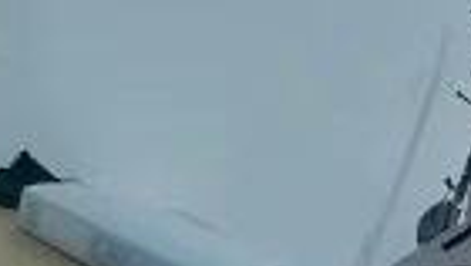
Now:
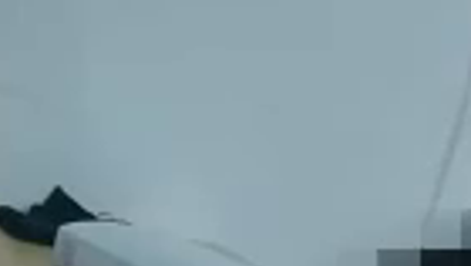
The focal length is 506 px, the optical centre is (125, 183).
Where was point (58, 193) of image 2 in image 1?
[25, 158]
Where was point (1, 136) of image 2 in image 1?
out of view
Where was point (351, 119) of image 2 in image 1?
[320, 92]
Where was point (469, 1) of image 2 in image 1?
out of view
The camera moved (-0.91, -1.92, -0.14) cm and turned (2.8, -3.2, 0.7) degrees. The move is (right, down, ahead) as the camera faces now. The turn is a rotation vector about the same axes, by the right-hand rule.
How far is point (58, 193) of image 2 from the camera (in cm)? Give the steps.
Match in image 1: (25, 158)
Lens distortion: small
With the camera's turn undone = (25, 158) rotated by (-2.8, 3.2, -0.7) degrees = (54, 184)
Parallax in y = 184 - 193 = -9 px, too small to triangulate
Estimated depth ~ 89.6 cm
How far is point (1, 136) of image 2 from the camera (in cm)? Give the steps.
Match in image 1: out of view, so can't triangulate
Estimated depth ~ 82.1 cm
